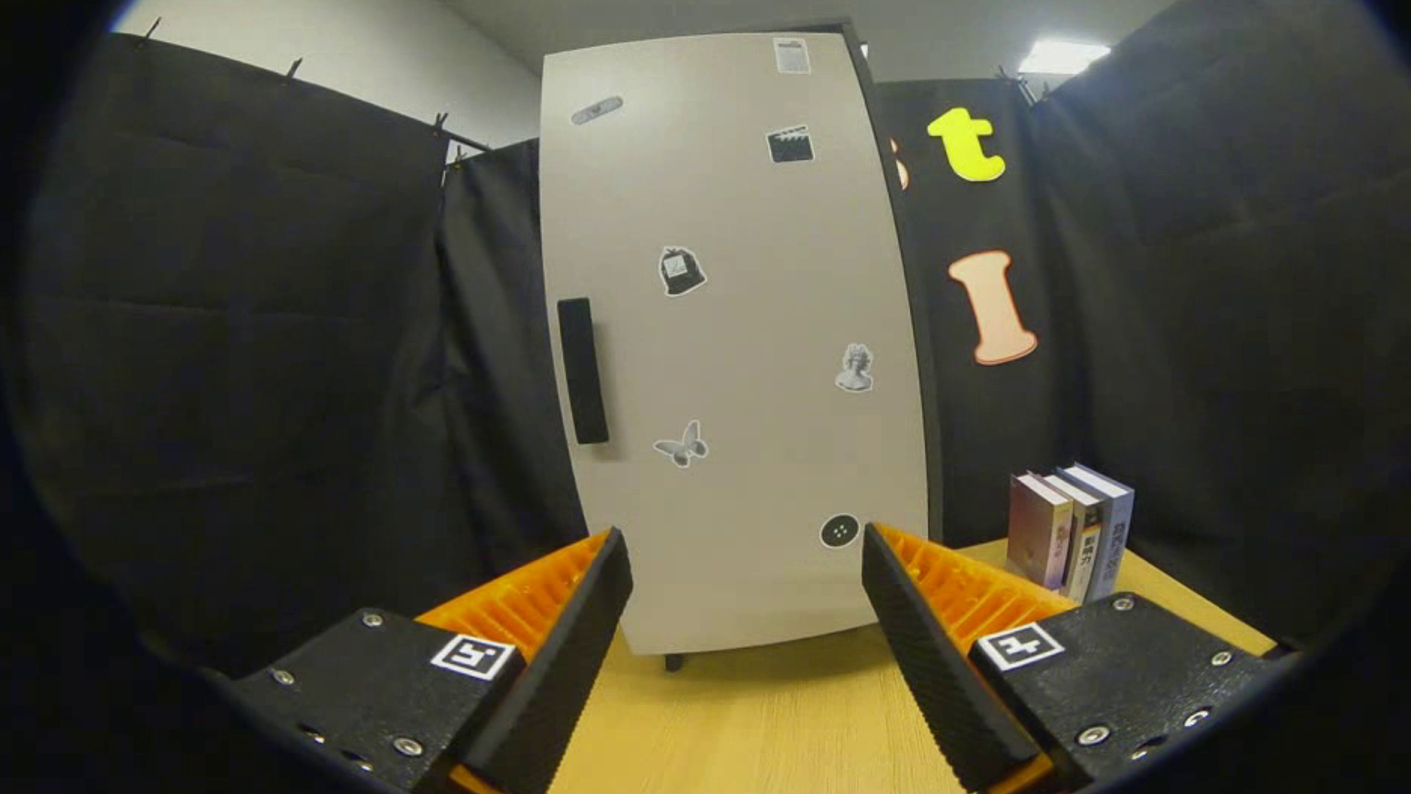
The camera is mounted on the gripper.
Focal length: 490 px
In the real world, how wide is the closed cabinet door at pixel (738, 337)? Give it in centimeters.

26.8 centimeters.

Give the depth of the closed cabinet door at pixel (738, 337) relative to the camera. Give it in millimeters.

358 millimeters.

